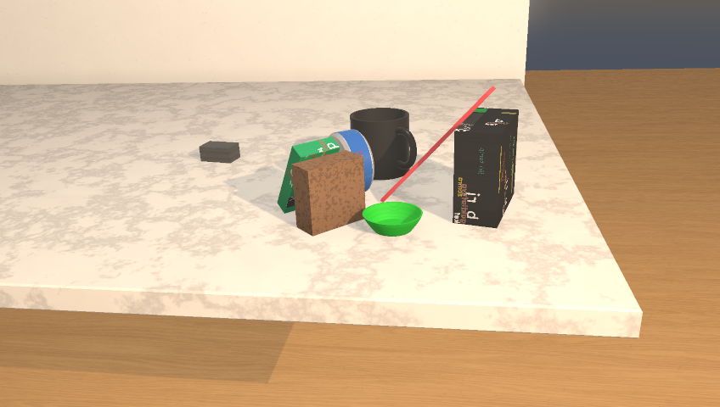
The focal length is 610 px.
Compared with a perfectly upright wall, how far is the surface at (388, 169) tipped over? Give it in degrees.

roughly 0 deg

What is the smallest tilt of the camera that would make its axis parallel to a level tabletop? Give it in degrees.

roughly 22 deg

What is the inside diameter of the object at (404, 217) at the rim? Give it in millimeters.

roughly 66 millimetres

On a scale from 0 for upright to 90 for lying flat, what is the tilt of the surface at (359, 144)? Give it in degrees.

roughly 48 deg

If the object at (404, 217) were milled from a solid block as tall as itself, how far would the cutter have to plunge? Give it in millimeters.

roughly 17 millimetres

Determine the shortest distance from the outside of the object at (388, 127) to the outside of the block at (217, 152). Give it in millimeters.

roughly 201 millimetres

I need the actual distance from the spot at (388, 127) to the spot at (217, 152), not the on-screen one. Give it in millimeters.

roughly 294 millimetres

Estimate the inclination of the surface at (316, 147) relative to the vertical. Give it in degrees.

roughly 60 deg

